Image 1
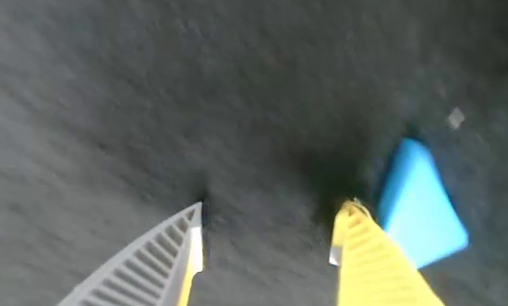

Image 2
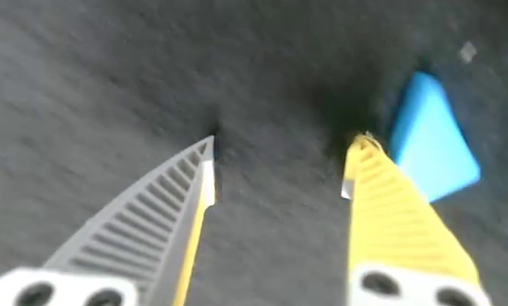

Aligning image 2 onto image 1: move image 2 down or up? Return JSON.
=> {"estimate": "down"}
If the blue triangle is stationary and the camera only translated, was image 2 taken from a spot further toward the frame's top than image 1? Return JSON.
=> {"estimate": "no"}
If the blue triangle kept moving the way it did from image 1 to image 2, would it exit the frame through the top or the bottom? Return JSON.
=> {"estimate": "the top"}
